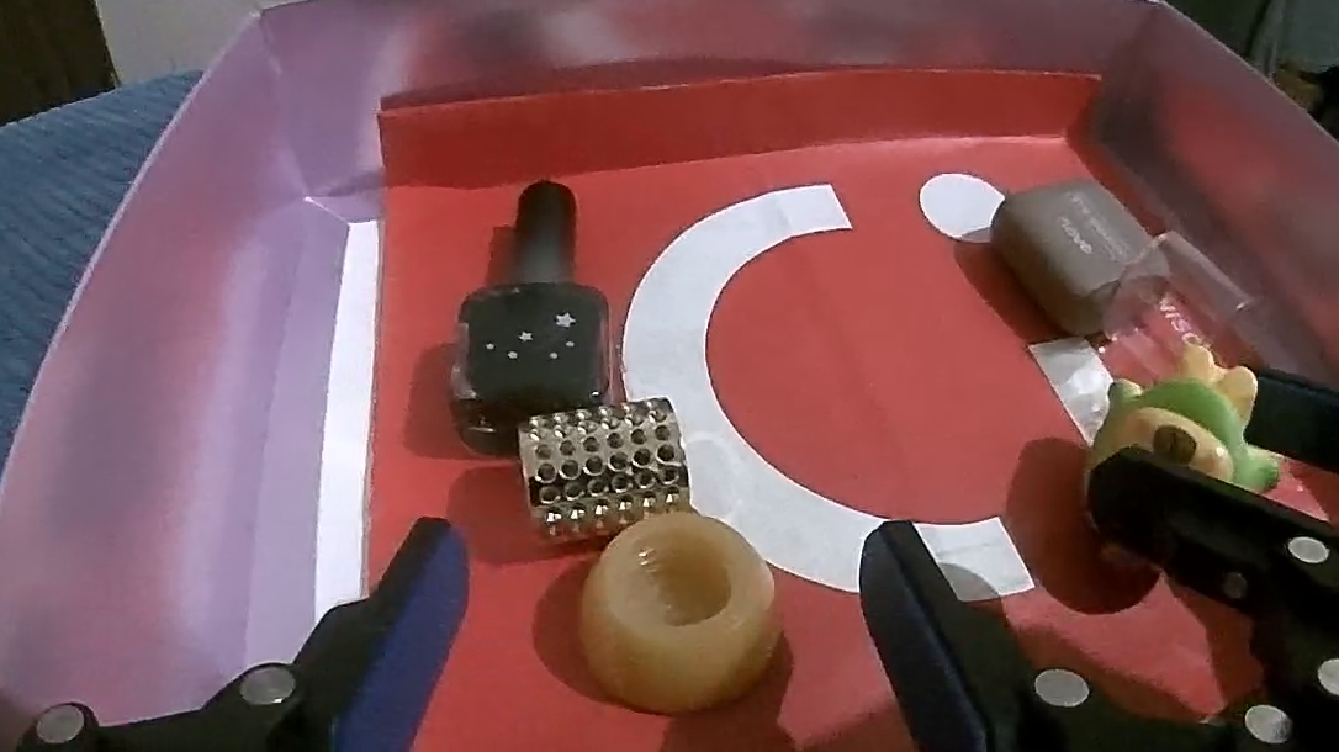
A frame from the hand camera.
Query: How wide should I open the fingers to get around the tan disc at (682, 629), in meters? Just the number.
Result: 0.033
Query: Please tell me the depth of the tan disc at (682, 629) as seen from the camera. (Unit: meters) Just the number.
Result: 0.122
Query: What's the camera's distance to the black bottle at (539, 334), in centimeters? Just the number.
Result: 16.2
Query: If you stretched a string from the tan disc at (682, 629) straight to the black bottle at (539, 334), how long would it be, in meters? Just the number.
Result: 0.070
